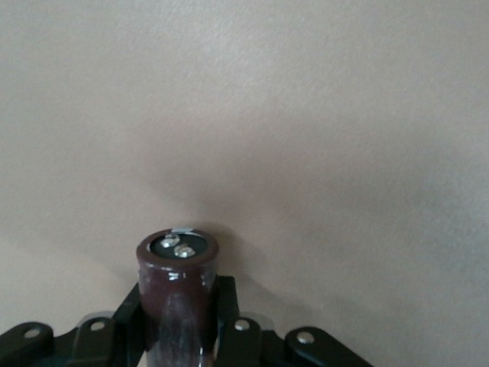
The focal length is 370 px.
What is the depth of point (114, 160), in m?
0.169
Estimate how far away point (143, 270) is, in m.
0.127
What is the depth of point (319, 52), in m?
0.144
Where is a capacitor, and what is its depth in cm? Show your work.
Pixel: (177, 258)
Opposite edges: (143, 311), (215, 311)
Span in the image = 215 - 143 = 72 px
Physical span ~ 2.6 cm
Depth = focal length * physical span / span in the image = 370 * 2.6 / 72 = 13.4 cm
